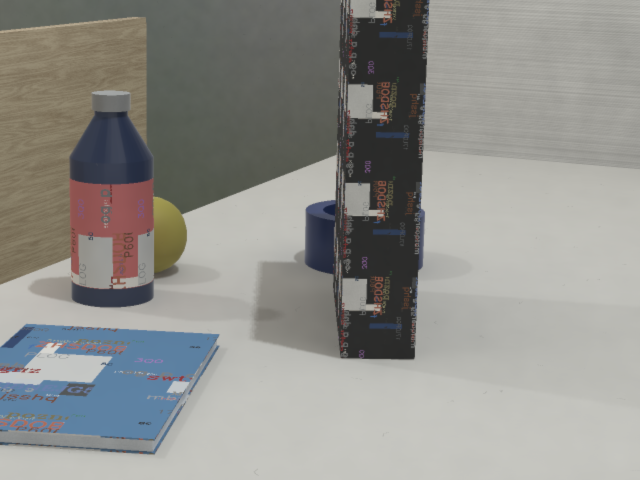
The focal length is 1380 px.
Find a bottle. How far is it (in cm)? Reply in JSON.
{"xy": [111, 209], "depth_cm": 106.2}
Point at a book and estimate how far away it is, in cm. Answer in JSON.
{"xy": [97, 386], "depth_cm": 86.9}
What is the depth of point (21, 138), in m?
1.75
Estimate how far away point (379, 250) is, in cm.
95.0
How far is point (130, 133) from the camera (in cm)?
107.0
